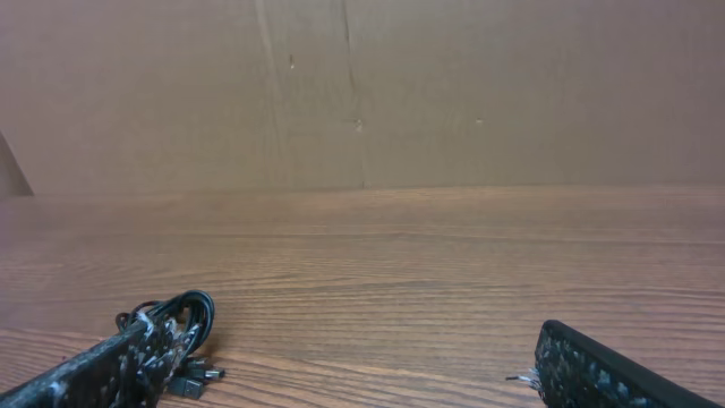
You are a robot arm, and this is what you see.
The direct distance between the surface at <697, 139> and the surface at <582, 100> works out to 16.3 cm.
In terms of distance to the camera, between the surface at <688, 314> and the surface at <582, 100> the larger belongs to the surface at <582, 100>.
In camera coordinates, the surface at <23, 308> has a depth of 45.1 cm.
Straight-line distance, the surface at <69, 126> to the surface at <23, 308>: 46.3 cm.
